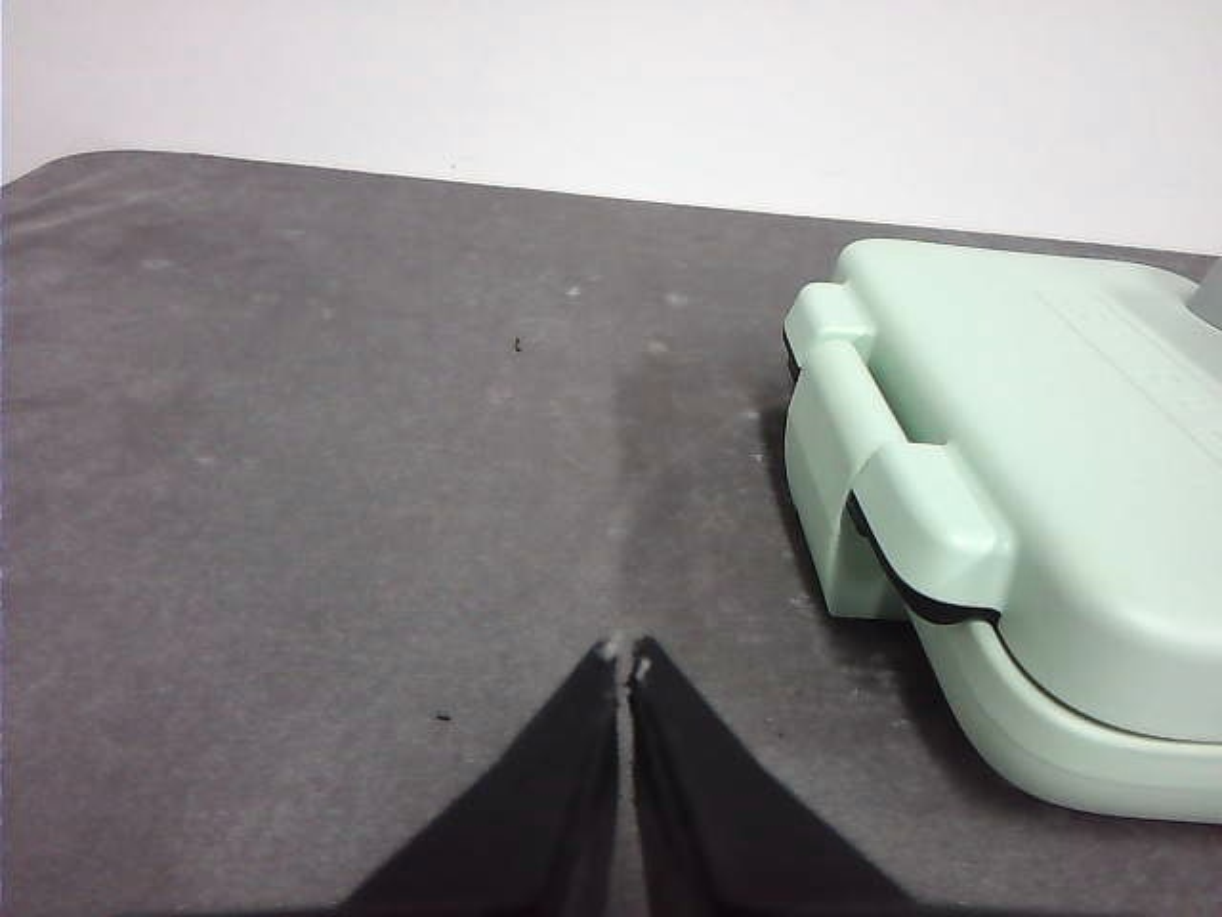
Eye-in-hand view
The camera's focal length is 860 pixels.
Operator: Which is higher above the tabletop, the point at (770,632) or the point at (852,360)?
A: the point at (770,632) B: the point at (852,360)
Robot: B
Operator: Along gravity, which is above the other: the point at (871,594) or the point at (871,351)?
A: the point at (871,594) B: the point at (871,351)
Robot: B
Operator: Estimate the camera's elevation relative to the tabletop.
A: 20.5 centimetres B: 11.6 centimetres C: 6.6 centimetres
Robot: A
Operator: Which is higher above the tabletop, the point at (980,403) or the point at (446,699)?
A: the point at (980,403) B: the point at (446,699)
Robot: A
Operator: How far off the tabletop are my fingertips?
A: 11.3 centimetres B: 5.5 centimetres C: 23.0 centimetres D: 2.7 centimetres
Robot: A
